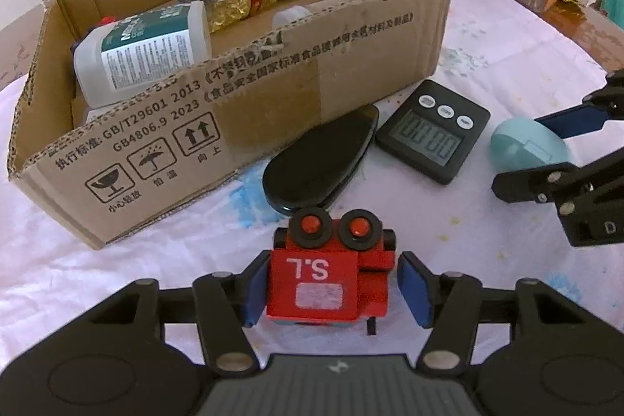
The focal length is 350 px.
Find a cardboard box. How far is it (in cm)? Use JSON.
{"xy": [107, 176], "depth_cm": 13.2}
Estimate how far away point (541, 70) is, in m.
0.256
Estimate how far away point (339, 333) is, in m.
0.145
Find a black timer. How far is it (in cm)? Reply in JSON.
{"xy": [432, 134], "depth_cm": 20.2}
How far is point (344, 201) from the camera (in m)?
0.184
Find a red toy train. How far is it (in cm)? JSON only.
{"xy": [330, 267], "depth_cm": 13.0}
